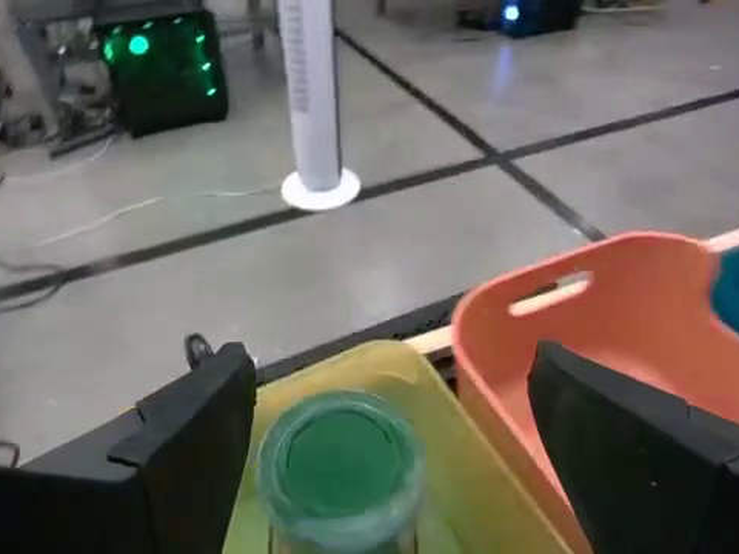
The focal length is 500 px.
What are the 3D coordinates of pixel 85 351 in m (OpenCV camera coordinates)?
(-0.794, 0.209, 1.347)

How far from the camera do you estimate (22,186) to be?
1.982m

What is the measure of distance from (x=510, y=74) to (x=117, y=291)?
219.9cm

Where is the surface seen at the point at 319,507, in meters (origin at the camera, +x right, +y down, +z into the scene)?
(-0.013, 0.057, 0.123)

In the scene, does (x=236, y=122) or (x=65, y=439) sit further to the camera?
(x=236, y=122)

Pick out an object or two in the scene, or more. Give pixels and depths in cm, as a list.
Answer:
- dark green jar [341,460]: 13.1 cm

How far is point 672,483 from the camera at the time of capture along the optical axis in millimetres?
66

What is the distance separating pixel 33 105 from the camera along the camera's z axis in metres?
2.475

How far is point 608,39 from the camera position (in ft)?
9.806

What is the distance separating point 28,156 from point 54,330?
119.8 centimetres

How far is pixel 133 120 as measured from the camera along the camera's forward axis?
226.3cm

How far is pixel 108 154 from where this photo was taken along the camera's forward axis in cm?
215.4

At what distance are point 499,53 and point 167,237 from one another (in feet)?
7.122

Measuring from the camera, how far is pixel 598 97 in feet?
7.993

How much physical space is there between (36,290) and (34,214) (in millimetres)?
464

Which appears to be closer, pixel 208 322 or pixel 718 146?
pixel 208 322

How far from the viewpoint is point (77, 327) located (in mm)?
1415

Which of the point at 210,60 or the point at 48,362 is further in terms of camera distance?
the point at 210,60
